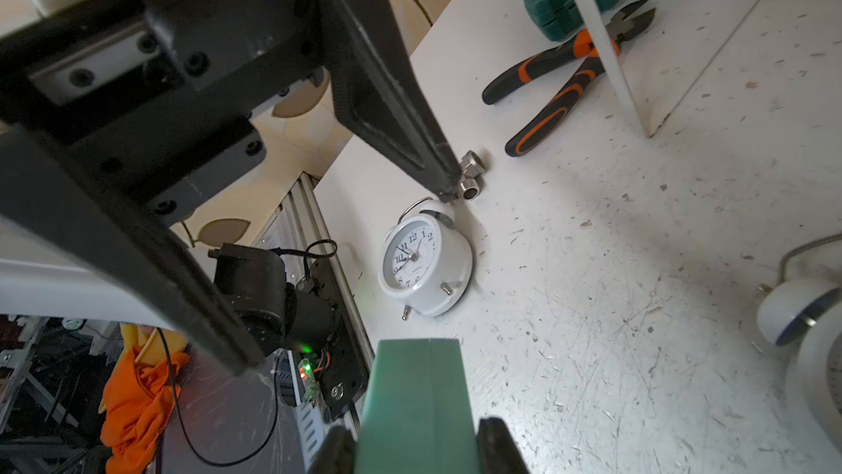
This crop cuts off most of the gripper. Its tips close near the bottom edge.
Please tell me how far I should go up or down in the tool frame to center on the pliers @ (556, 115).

up by 38 mm

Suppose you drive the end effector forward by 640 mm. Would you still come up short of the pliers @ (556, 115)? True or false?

false

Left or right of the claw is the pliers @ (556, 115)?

right

